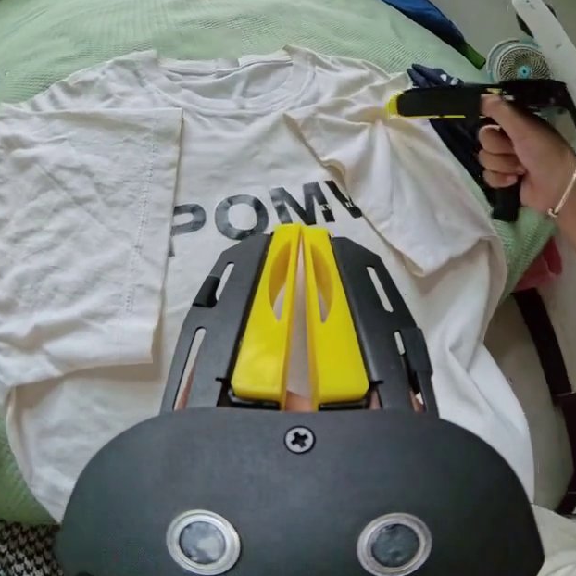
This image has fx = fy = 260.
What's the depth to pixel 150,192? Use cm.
19.3 centimeters
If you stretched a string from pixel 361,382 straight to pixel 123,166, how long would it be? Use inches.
9.6 inches
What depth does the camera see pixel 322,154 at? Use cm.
24.1 centimeters
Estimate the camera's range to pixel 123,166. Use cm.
18.8 centimeters
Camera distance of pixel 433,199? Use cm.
25.8 centimeters
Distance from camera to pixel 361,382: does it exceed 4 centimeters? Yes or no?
yes
